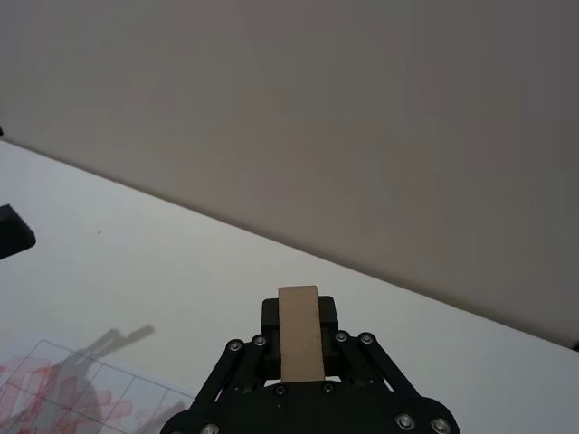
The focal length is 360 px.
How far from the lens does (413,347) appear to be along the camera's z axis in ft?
1.030

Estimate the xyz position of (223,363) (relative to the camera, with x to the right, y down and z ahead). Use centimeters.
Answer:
(-2.4, 5.5, 13.3)

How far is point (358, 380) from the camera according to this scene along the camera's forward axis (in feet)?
0.403

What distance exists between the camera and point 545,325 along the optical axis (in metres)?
0.313

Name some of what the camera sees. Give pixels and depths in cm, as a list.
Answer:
- white table (407,344): 31.7 cm

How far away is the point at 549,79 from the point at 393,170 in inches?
4.78

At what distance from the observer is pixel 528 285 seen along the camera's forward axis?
0.982 ft

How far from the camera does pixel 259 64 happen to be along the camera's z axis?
31.4cm

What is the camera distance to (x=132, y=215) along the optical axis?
0.451m

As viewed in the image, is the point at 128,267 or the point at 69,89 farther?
the point at 69,89

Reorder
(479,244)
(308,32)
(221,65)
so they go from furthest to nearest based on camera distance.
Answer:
1. (221,65)
2. (479,244)
3. (308,32)

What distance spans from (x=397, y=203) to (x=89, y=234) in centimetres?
35.7

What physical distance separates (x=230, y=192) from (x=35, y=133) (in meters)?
0.400

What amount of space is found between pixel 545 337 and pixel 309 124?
0.945 feet

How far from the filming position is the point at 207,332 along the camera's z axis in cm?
33.0

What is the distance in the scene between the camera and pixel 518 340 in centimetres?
31.3

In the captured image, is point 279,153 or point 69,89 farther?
point 69,89

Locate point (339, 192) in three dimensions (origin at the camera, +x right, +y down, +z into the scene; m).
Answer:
(0.051, -0.025, 0.349)
